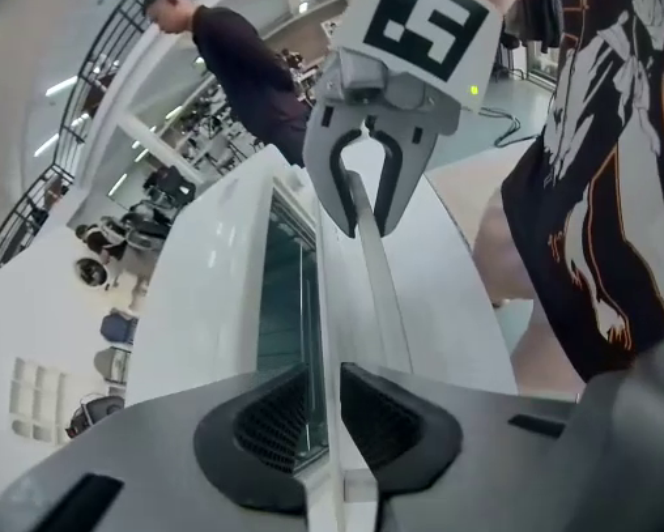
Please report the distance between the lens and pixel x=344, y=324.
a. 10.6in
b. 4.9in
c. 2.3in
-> a
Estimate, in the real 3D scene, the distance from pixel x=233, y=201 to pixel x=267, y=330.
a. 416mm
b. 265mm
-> b
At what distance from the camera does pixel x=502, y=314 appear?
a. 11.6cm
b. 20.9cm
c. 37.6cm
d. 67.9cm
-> d
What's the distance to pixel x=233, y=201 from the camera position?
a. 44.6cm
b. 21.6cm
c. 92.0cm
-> b
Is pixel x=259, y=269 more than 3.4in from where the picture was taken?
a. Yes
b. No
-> a
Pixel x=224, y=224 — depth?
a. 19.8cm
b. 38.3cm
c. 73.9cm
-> a
